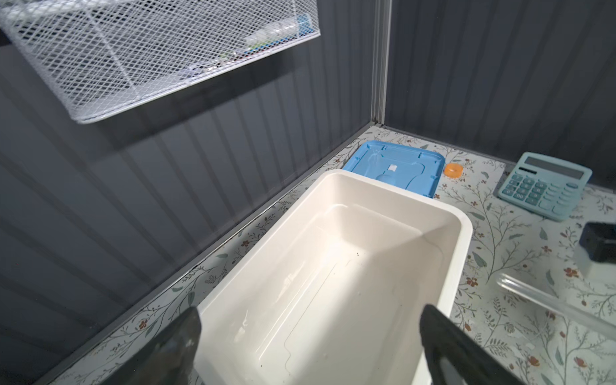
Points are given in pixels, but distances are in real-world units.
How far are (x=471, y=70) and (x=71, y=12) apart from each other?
31.30 inches

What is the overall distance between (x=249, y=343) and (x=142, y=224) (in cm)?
30.8

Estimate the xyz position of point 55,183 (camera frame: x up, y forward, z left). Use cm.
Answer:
(1.3, 34.1, 38.4)

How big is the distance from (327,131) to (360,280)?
462mm

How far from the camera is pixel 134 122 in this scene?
0.379 metres

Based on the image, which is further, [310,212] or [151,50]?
[310,212]

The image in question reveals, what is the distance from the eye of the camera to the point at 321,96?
656 millimetres

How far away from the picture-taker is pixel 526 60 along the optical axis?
52.0 cm

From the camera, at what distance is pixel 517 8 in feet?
1.600

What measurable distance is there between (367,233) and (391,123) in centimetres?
59.5

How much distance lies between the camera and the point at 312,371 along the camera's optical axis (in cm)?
34.5

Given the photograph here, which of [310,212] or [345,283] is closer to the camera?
[310,212]

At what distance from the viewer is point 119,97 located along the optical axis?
0.261 meters

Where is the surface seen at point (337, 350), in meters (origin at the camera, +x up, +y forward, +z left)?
(-0.237, 0.360, -0.047)

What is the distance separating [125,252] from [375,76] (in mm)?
860

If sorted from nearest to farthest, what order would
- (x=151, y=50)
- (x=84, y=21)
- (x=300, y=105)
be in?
(x=84, y=21) < (x=151, y=50) < (x=300, y=105)

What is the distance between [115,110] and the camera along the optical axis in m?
0.259

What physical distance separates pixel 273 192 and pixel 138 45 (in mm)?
456

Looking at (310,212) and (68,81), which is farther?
(310,212)

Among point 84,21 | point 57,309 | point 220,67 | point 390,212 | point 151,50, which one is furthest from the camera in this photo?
point 57,309

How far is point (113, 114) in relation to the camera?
0.257 metres

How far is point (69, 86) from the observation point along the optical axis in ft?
0.765

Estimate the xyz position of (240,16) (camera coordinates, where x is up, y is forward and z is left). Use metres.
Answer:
(0.247, 0.332, 0.100)
